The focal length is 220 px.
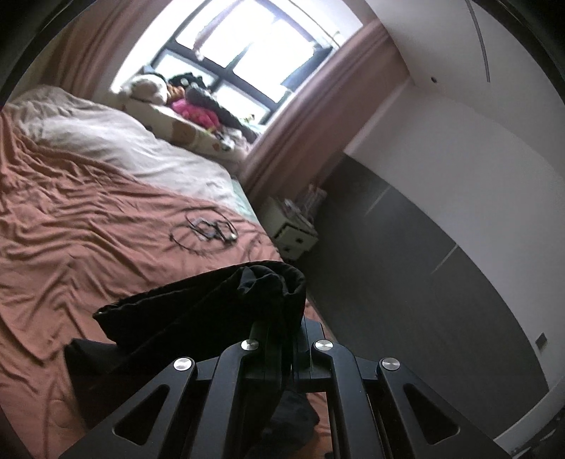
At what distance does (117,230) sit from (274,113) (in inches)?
85.82

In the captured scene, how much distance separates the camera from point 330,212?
6.412 feet

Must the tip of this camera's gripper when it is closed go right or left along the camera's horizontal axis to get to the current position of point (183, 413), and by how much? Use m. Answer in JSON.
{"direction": "left", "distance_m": 0.030}

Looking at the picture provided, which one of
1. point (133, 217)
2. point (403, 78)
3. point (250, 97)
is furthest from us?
point (250, 97)

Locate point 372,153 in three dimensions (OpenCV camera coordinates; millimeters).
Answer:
(789, -814, 1708)

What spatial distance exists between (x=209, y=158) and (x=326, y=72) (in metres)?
1.069

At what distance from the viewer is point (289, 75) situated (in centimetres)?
155.5

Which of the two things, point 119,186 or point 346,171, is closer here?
point 119,186

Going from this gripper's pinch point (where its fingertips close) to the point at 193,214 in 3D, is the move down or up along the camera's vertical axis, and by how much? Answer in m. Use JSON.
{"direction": "up", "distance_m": 0.151}

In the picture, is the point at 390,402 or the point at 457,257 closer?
the point at 390,402

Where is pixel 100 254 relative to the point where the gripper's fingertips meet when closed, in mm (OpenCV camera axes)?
(-453, -10, 266)

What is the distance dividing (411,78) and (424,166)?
3.258 ft

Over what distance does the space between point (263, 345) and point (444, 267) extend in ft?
5.054

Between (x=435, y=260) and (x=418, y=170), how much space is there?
0.706 meters

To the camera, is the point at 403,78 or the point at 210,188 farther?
the point at 403,78

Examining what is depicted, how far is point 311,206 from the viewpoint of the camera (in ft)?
6.217

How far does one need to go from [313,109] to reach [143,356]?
1.712 meters

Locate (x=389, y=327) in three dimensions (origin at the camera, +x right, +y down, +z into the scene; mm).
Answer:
(767, 603, 1372)

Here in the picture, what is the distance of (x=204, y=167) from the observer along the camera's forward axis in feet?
3.985

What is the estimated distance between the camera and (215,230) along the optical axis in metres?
0.820

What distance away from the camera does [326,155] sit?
71.08 inches

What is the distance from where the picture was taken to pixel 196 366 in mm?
66

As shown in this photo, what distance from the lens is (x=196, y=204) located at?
0.867m

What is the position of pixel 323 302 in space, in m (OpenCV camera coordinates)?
(0.346, 0.502, 1.829)

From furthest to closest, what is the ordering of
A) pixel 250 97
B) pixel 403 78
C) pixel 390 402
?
pixel 250 97 → pixel 403 78 → pixel 390 402

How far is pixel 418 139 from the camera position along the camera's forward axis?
1389 mm

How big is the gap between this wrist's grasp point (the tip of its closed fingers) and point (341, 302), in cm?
171.2
